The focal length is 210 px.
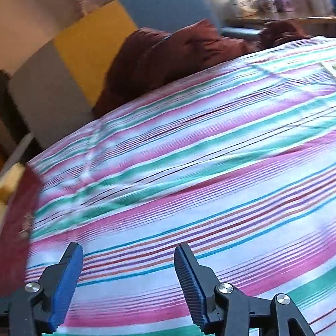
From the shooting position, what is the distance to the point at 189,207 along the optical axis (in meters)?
0.172

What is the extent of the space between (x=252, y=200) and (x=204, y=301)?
4.14 inches

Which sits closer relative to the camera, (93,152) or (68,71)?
(93,152)

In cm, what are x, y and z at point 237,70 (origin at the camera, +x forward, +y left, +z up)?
(36.4, -14.4, 19.3)

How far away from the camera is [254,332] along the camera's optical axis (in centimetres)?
8.2

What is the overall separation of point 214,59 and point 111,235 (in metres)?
0.421

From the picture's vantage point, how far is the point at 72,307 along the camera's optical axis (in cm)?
13.0

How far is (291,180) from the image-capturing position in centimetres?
15.2

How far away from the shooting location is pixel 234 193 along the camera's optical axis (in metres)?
0.166

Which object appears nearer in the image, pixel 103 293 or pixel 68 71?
pixel 103 293

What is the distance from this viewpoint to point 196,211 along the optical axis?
0.545 ft

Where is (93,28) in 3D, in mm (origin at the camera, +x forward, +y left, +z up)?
(763, 302, 666)

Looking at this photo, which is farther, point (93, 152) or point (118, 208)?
point (93, 152)

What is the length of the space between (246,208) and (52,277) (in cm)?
13.8

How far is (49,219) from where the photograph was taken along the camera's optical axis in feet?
0.771

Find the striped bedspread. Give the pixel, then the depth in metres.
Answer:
[230, 165], 0.192 metres

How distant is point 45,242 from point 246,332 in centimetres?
23.7

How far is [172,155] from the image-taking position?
0.776 ft
